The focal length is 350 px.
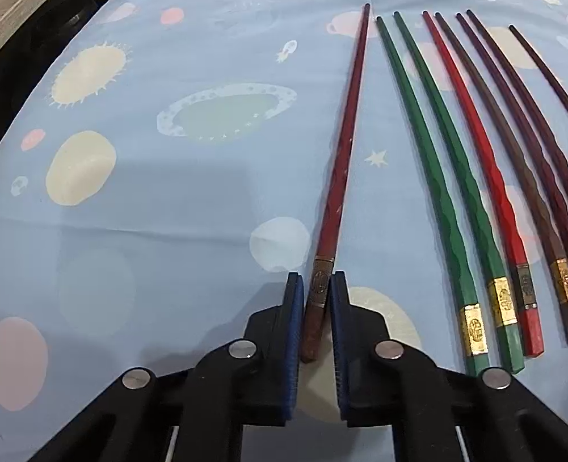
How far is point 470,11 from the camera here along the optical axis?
8.26 inches

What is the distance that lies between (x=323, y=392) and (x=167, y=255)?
0.082 metres

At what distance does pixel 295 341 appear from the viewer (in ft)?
0.307

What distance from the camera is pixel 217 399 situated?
6.6cm

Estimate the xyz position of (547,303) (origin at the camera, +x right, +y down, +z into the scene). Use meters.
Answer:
(0.112, 0.035, 0.117)

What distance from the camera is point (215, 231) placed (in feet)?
0.474

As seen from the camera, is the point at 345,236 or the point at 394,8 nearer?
the point at 345,236

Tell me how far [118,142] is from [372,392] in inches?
6.67

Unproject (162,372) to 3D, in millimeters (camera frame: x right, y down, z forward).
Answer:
(-47, 54, 120)

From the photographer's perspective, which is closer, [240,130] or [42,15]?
[240,130]

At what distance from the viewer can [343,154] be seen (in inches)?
6.15

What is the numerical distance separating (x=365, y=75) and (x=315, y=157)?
6.7cm

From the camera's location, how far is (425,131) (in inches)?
6.21

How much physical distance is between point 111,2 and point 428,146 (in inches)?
12.47

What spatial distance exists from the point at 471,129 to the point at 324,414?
0.502 ft

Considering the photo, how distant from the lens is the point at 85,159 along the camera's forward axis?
16.7 cm

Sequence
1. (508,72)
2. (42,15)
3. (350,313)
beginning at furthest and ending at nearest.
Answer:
(42,15) → (508,72) → (350,313)

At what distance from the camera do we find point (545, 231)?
0.129m

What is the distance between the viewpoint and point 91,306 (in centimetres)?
13.2

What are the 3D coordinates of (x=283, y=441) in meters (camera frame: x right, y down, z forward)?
(-0.002, 0.075, 0.107)

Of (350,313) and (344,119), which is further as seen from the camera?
(344,119)

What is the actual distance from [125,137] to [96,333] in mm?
103

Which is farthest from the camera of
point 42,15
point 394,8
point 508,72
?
point 42,15
